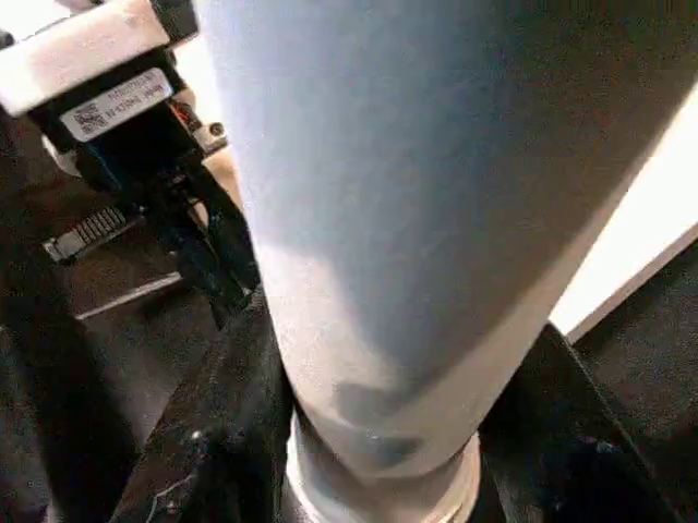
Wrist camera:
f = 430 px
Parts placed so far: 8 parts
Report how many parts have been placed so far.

8 parts

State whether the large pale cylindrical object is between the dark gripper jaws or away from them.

It is between the dark jaws at the bottom of the view.

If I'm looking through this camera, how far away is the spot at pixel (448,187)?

42 mm

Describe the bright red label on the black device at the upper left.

The label on the black device is white, not red.

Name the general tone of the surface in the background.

Dark brown or grey

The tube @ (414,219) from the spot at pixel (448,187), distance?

5 mm

